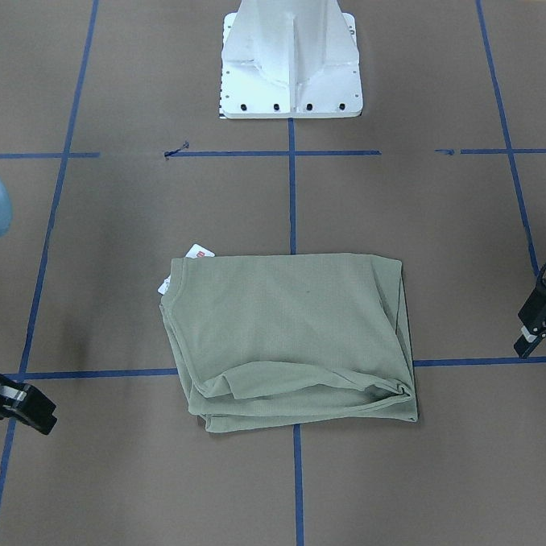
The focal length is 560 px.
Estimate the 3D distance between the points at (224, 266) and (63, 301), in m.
0.25
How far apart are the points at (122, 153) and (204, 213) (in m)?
0.19
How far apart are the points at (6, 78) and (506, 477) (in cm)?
111.2
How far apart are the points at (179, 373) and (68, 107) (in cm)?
56.0
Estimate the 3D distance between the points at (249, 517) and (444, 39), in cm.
96.9
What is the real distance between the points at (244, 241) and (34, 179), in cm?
38.5
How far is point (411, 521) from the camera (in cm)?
74.9
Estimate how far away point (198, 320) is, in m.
0.84
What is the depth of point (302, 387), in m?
0.79
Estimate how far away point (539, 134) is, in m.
1.04
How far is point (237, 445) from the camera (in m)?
0.78
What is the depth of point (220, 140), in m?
1.01
